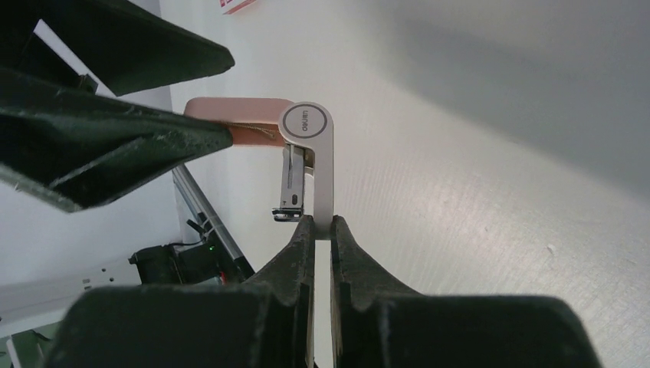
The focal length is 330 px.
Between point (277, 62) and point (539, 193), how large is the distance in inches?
8.98

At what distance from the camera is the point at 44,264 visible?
713 millimetres

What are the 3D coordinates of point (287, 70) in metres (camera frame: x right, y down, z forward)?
(-0.034, -0.096, 0.276)

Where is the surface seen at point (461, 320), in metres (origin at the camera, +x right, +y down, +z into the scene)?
(0.013, 0.013, 0.032)

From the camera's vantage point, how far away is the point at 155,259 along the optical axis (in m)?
0.51

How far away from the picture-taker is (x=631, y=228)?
11.7 centimetres

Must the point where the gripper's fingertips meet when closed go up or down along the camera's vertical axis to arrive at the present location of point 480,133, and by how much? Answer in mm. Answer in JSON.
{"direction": "up", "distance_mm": 41}

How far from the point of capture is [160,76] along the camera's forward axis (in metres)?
0.19

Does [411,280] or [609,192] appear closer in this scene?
[609,192]

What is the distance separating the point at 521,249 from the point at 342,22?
167 mm

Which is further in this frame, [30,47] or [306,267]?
[30,47]

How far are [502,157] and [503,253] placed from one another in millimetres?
47

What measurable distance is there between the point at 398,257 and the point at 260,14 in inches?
9.29

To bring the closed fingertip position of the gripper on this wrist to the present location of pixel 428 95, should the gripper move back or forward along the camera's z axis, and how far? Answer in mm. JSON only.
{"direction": "forward", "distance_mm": 23}

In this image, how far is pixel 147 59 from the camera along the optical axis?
0.589ft

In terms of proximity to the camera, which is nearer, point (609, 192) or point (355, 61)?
point (609, 192)

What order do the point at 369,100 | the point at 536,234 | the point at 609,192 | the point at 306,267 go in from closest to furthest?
the point at 306,267
the point at 609,192
the point at 536,234
the point at 369,100

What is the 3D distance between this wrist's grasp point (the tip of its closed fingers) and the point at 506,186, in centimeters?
8.5

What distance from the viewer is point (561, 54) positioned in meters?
0.12

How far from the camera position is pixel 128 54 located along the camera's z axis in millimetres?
176

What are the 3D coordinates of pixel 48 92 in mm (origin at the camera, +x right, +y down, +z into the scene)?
(-104, -34, 121)

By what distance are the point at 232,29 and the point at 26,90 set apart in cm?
26.0

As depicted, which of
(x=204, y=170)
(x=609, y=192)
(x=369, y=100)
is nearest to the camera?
(x=609, y=192)

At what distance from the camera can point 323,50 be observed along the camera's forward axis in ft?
0.76

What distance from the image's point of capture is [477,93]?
15.1 cm

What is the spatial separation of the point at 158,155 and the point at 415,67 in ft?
0.45

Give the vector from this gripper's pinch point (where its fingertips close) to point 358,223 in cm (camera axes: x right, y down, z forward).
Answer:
(2.5, 1.2, 9.9)
